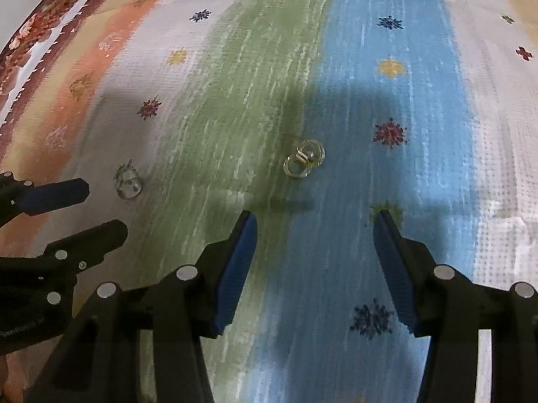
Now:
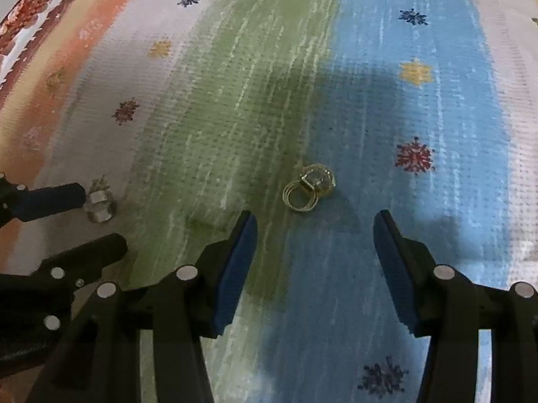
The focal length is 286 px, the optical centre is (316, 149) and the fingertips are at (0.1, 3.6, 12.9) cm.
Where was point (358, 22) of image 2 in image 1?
[343, 29]
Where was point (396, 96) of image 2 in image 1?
[374, 87]
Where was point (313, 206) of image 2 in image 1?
[307, 172]
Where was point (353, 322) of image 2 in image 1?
[343, 266]
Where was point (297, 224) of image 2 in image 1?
[295, 187]
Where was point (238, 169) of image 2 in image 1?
[247, 148]
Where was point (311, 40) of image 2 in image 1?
[304, 46]
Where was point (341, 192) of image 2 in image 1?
[330, 162]
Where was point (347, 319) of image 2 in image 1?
[338, 263]
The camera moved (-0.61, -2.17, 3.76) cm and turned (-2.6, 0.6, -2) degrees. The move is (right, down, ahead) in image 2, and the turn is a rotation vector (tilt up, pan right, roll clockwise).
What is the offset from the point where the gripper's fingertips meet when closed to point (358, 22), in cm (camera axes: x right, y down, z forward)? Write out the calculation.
In image 1: (343, 29)
Lens distortion: too large to triangulate
Depth ≈ 19.6 cm
Right of the camera ≈ 3.1 cm
Down from the camera ≈ -9.4 cm
From the fingertips = (right, down, depth) - fingertips = (3.1, -9.4, 19.6) - (0.1, 3.6, 12.9) = (3.0, -13.0, 6.7) cm
Would the fingertips close on that exact spot? no
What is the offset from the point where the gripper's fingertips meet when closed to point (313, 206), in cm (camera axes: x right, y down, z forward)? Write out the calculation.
In image 1: (307, 172)
Lens distortion: small
Corrected for the turn = (307, 172) rotated by (2.6, -0.6, 2) degrees = (303, 159)
Shift in y = 159 - 206 = -47 px
Pixels from centre = 159 - 149 = 10 px
Depth = (focal length · move down - pixels from centre · move ahead) / shift = (286 · (-2.17) - 10 · 3.76) / (-47) = (-620.62 - 37.6) / (-47) = -658.22 / (-47) = 14.0 cm
Right of the camera = (x - centre x) · depth / focal length = (313 - 316) · 14.0 / 286 = -0.1 cm
Down from the camera = (y - centre y) · depth / focal length = (206 - 149) · 14.0 / 286 = 2.8 cm
From the fingertips = (right, down, depth) - fingertips = (-0.1, 2.8, 14.0) - (0.1, 3.6, 12.9) = (-0.2, -0.8, 1.1) cm
Would the fingertips close on that exact spot? maybe
